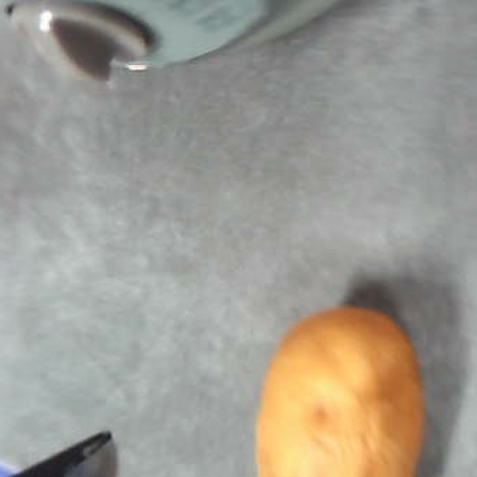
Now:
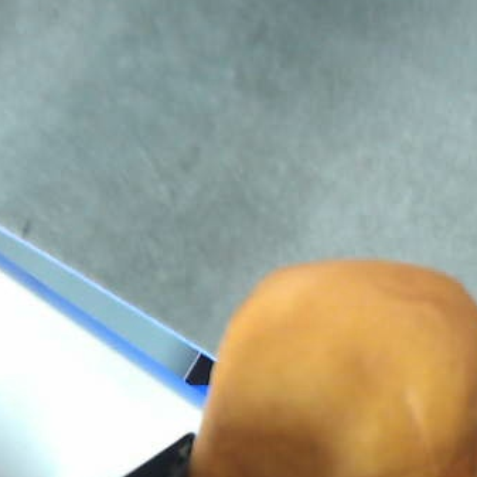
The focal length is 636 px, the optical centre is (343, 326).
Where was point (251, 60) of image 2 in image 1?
[156, 241]
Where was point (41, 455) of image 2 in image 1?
out of view
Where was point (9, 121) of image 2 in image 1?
out of view
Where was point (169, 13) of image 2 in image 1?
[73, 218]
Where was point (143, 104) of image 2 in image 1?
[79, 314]
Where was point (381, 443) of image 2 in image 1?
moved
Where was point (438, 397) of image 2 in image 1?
moved
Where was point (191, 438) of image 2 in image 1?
on the gripper
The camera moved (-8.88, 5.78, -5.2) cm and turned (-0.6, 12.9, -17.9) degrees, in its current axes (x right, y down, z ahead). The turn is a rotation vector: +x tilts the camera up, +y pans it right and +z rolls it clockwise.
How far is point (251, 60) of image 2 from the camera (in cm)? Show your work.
In image 1: (156, 241)
Lens distortion: small
With the camera's turn undone = (156, 241) rotated by (0.6, -12.9, 17.9) degrees = (30, 144)
Disparity in x = 30 − 251 = -221 px
Pixels from centre = 30 − 343 = -313 px
Depth = (focal length × move right − pixels from centre × move ahead) ÷ disparity = (636 × (-8.88) − (-313) × (-5.2)) ÷ (-221) = (-5647.68 − 1627.6) ÷ (-221) = -7275.28 ÷ (-221) = 32.9 cm
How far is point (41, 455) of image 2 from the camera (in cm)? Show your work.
In image 1: out of view, so can't triangulate
Estimated depth ≈ 36.1 cm
